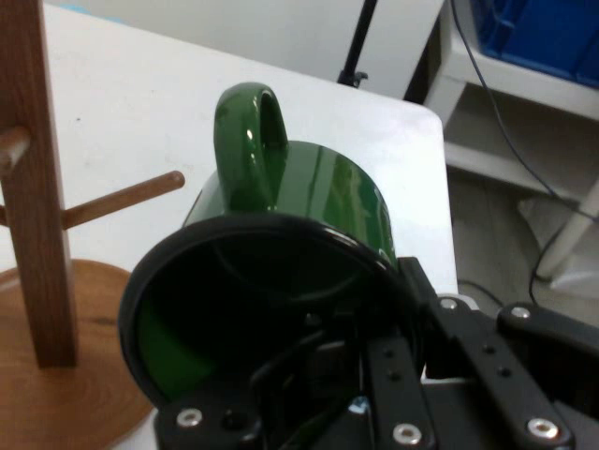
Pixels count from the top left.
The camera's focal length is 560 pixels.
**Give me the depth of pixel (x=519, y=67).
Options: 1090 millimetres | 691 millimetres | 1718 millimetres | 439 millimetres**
1090 millimetres

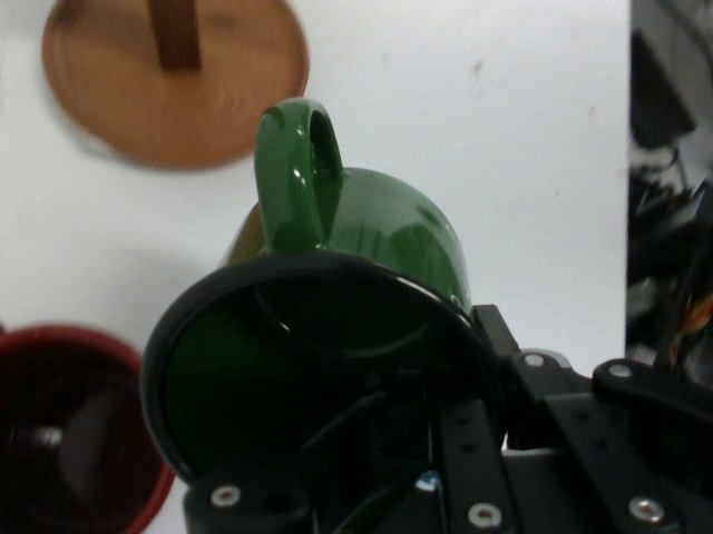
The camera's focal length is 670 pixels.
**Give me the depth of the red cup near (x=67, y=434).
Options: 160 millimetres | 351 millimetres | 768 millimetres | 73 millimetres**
351 millimetres

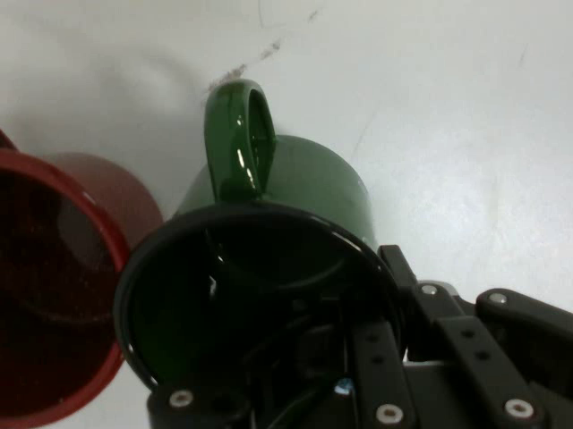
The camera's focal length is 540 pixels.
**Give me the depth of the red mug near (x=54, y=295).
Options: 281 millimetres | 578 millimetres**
281 millimetres

